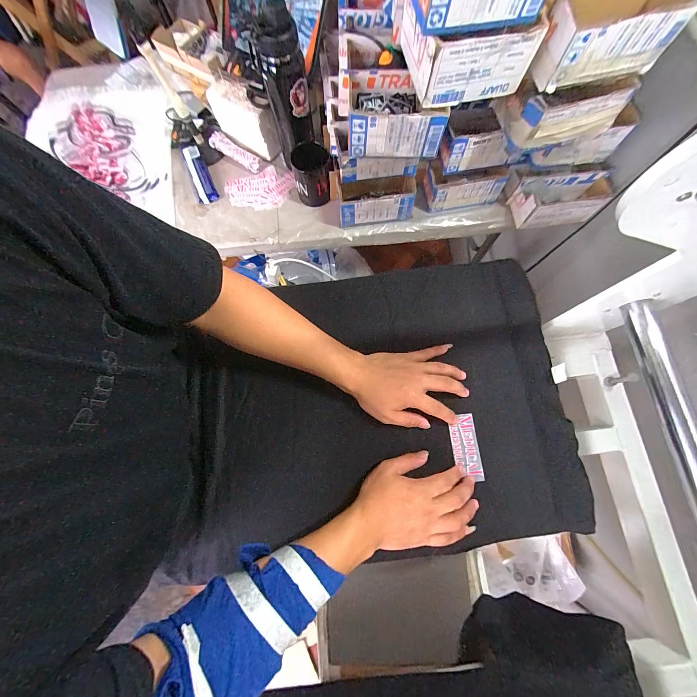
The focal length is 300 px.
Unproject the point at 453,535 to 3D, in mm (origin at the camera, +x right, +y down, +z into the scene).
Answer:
(131, 234, 372)

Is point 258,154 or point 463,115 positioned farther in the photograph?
point 258,154

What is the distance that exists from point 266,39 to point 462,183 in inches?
16.33

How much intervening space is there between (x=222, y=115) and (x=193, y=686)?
946 millimetres

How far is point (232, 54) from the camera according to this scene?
0.69m

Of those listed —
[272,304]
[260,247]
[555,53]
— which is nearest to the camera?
[272,304]

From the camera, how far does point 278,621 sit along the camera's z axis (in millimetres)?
278

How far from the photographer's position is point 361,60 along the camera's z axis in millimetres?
497

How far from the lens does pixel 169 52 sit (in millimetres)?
767

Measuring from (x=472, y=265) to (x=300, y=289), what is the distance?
0.29m

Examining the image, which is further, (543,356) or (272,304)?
(543,356)

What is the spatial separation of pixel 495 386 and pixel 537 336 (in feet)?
0.34

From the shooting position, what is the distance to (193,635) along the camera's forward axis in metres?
0.25

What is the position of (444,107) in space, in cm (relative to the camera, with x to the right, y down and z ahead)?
(14.6, -36.4, 45.0)

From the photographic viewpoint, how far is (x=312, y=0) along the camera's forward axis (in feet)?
1.84

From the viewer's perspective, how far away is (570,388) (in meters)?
0.63

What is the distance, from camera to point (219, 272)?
0.34 m

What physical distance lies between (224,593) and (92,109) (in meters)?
1.15

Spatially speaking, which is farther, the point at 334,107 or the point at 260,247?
the point at 260,247

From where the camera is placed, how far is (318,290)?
1.597 feet

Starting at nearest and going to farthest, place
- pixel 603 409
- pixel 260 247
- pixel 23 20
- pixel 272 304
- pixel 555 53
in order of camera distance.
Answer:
1. pixel 272 304
2. pixel 555 53
3. pixel 603 409
4. pixel 260 247
5. pixel 23 20

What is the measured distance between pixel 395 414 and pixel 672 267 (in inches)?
13.51

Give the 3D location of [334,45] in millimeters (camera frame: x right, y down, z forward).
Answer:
(-29, -640, 628)
